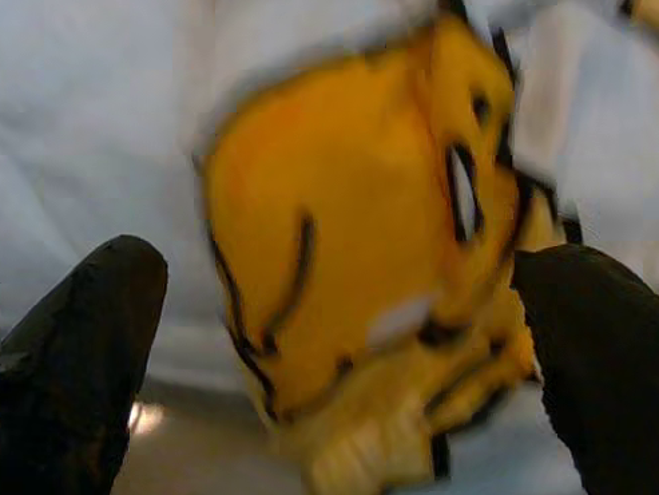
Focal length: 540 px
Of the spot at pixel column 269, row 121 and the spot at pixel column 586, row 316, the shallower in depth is the spot at pixel column 586, row 316.
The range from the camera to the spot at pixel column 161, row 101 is 19.7 cm.
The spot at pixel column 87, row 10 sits 20.1 cm from the camera.
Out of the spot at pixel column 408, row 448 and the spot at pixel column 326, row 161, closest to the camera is the spot at pixel column 326, row 161.
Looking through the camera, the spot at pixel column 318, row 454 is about 21.8 cm away.
